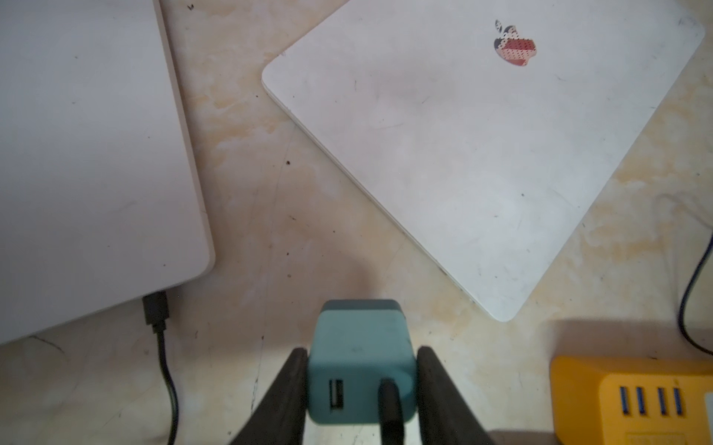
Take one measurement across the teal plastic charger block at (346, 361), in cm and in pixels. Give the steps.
Actual size ≈ 3.7 cm
Edge pixels: (308, 362), (415, 361)
Size in pixels = sqrt((415 - 308)^2 + (362 - 361)^2) = 107 px
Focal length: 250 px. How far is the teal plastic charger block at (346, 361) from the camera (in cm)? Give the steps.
Distance = focal length * actual size / size in pixels = 250 * 3.7 / 107 = 8.6 cm
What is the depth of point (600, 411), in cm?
12.7
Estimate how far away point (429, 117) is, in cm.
16.7
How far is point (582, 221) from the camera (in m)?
0.181
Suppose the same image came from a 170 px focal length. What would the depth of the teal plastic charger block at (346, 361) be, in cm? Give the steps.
Distance = focal length * actual size / size in pixels = 170 * 3.7 / 107 = 5.9 cm
